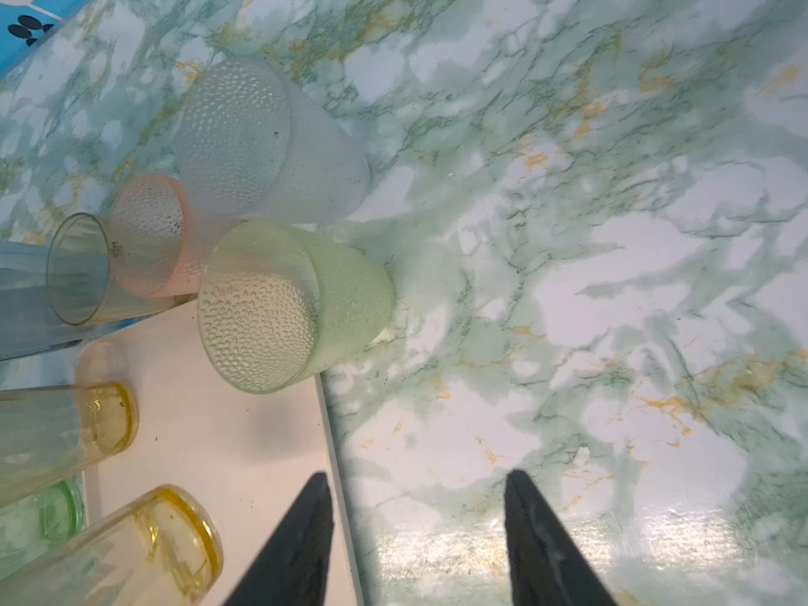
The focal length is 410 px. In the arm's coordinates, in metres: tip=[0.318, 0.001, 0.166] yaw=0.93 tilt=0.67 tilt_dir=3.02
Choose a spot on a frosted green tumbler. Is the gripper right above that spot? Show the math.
Frosted green tumbler: at (296, 299)
Where the gripper would land: (511, 378)
Offset right in the picture: about -0.081 m
Offset up in the picture: about 0.043 m
Picture right, in the arm's axes = (cos(yaw), sin(yaw)) = (cos(0.93), sin(0.93)) = (0.598, 0.802)
Picture up, in the arm's axes = (-sin(yaw), cos(yaw)) = (-0.802, 0.598)
Move = offset right * picture right + offset up * picture up = -0.081 * (0.598, 0.802) + 0.043 * (-0.802, 0.598) = (-0.083, -0.039) m
New position = tip + move = (0.318, 0.001) + (-0.083, -0.039) = (0.235, -0.038) m
Length of the move = sqrt((-0.083)^2 + (-0.039)^2) = 0.092 m
Lined up (within 0.02 m)? 0.092 >= 0.02, so no
